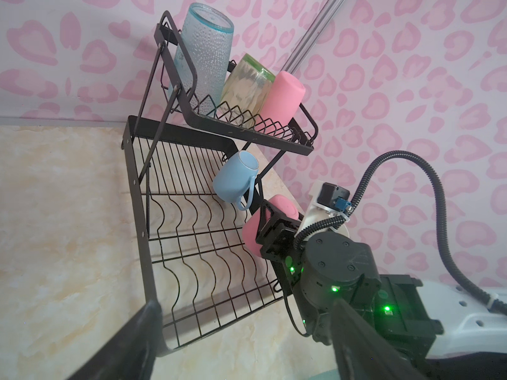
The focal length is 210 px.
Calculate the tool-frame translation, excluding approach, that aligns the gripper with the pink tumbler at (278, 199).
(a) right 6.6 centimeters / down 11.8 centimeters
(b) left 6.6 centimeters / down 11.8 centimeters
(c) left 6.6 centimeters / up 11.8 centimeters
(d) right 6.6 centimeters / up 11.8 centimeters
a
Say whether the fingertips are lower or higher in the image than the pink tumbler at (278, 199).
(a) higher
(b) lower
b
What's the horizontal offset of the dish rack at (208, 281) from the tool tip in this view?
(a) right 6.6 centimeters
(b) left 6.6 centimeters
b
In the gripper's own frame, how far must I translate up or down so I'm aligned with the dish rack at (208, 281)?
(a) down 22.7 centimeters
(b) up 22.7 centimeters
a
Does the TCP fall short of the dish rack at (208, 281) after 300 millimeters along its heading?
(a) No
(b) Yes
a
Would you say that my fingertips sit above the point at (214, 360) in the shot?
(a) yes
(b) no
a
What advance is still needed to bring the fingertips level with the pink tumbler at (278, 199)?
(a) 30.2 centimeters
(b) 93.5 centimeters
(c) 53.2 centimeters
a
